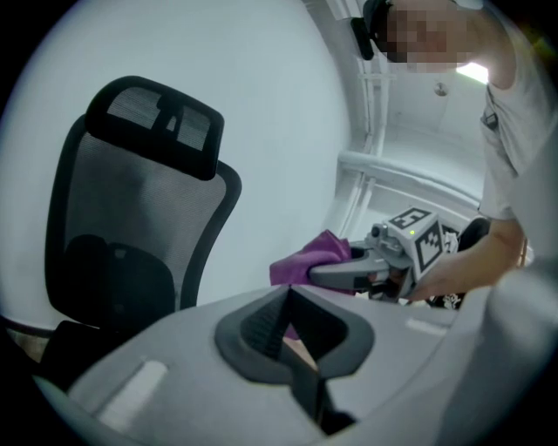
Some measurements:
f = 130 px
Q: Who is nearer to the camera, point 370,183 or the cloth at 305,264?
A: the cloth at 305,264
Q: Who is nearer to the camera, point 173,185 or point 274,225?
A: point 173,185
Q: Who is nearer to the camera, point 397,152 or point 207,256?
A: point 207,256
